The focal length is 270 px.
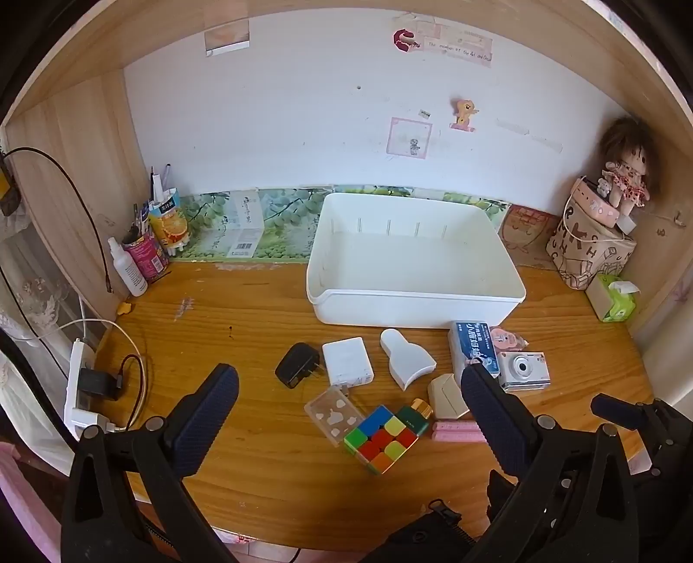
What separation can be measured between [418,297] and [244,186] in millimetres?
395

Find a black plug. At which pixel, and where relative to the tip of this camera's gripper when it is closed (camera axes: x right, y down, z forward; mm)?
(297, 365), offset (-62, 59, 189)

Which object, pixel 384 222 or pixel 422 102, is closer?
pixel 422 102

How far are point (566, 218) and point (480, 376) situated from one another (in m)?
0.59

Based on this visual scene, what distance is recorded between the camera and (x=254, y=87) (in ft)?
1.08

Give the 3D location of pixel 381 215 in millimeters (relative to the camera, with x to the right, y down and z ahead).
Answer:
(67, -146, 505)

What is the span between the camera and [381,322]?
1.228 ft

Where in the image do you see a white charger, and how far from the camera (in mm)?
[346, 361], 318 mm

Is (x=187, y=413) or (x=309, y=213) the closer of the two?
(x=187, y=413)

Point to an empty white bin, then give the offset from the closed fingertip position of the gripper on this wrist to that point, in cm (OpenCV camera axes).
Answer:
(415, 298), offset (8.5, -2.4, 19.2)

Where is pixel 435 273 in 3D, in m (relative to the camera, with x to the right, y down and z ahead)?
(0.159, -0.030, 0.465)

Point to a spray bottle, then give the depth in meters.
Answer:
(128,269), 0.374 meters

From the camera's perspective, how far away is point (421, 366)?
320 millimetres

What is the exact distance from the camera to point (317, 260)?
0.39 meters

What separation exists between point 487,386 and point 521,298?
29.7cm

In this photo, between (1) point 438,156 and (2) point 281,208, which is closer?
(1) point 438,156

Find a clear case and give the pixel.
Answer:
[332,413]

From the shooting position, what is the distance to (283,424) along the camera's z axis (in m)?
0.29

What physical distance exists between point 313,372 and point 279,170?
0.36 m

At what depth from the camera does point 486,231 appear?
44.6 centimetres

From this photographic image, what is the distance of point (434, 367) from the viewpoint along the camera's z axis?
32.4 centimetres

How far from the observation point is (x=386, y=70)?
31.1 centimetres
